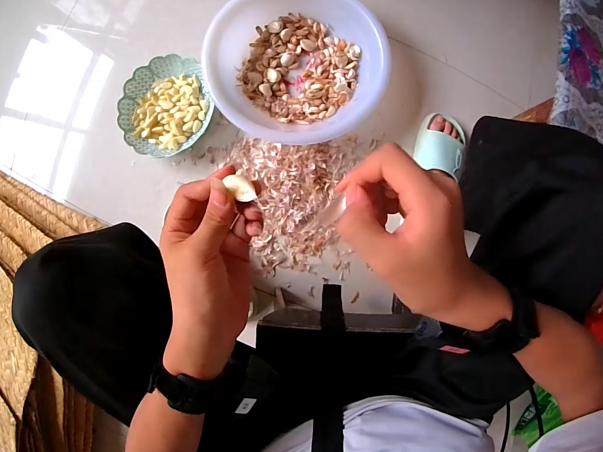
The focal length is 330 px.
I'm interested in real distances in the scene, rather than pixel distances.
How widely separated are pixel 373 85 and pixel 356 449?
0.556 meters

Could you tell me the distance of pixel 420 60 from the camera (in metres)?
0.610

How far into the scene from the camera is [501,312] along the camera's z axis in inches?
7.08

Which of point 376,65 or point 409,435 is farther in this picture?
point 376,65

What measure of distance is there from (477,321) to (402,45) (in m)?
0.624

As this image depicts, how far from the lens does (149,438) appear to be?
21.5 centimetres

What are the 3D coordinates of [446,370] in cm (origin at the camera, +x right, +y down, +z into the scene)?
(14.6, 14.8, 29.1)

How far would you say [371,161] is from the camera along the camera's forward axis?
6.71 inches

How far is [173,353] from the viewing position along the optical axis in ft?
0.704

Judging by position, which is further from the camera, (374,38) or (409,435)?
(374,38)

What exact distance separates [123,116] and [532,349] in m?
0.733

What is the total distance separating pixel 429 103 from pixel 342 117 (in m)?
0.207

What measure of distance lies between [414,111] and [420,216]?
54.6 cm

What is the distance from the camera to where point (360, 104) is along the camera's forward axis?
1.829 feet

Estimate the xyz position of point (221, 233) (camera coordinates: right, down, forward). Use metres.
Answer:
(-0.053, 0.005, 0.214)

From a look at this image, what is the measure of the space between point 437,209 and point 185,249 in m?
0.153

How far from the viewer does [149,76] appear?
0.587 m

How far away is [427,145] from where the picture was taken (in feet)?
1.936

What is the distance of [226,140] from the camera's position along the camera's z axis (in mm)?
626

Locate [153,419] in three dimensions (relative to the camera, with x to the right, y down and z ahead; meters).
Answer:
(-0.119, 0.159, 0.217)
